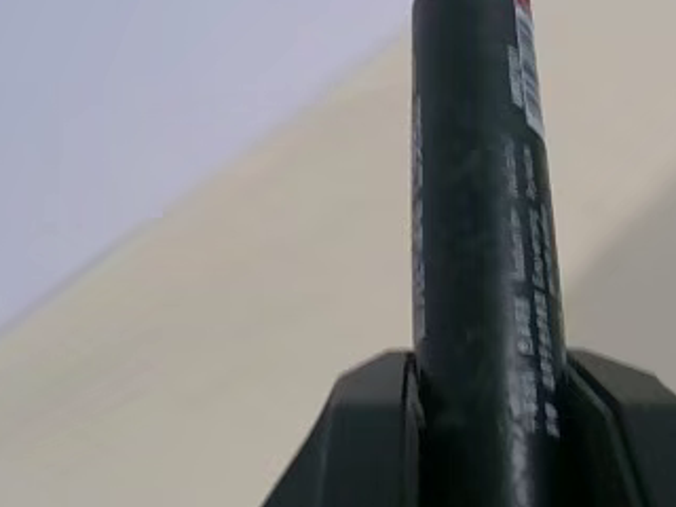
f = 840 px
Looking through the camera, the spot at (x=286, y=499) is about 6.6 centimetres away.
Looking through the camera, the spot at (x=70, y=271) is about 69.5 centimetres away.
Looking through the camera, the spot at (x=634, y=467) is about 6.4 centimetres away.
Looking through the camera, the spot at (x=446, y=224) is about 9.4 centimetres away.
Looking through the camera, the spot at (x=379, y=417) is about 7.3 centimetres away.
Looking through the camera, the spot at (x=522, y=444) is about 7.6 centimetres away.
